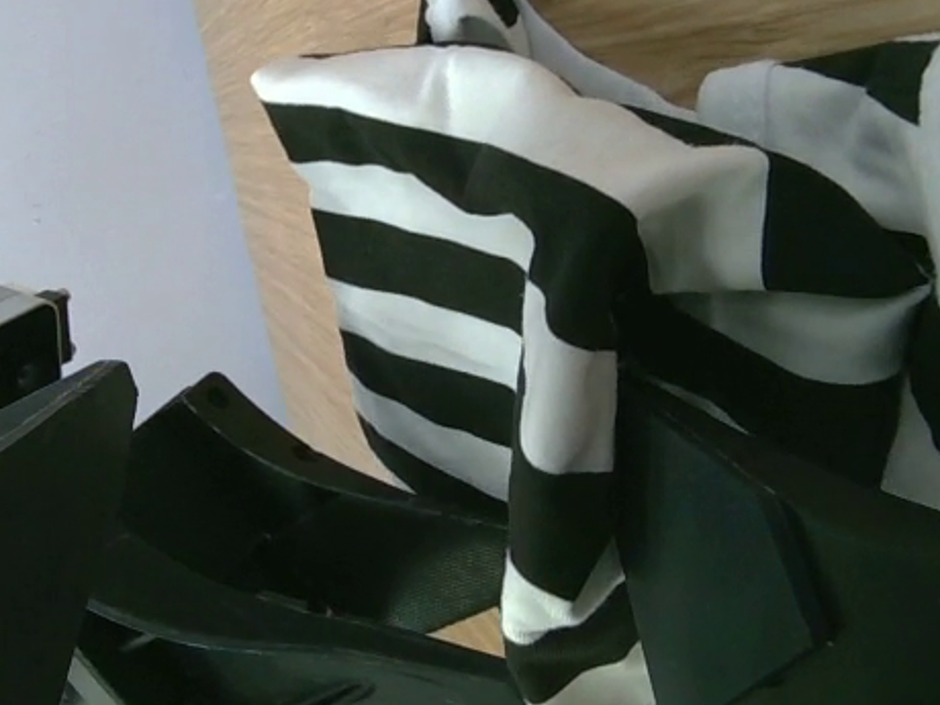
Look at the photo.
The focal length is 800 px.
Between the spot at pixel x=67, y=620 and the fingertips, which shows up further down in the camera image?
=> the spot at pixel x=67, y=620
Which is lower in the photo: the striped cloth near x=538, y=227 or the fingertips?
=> the fingertips
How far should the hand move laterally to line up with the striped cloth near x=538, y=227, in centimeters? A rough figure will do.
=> right by 3
